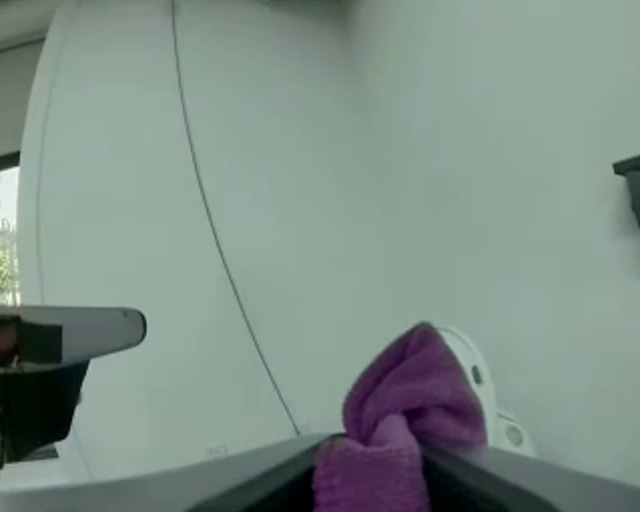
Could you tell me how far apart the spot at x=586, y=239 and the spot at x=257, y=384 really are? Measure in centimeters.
117.3 cm.
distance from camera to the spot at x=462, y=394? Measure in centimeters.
9.7 cm.
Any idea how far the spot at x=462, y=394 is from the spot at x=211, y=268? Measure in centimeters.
114.9 cm.
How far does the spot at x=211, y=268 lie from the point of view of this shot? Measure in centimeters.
114.9 cm.
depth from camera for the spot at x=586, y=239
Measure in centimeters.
54.3 cm.
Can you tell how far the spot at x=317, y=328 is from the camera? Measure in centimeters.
122.5 cm.
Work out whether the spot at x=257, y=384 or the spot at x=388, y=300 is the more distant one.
The spot at x=388, y=300.
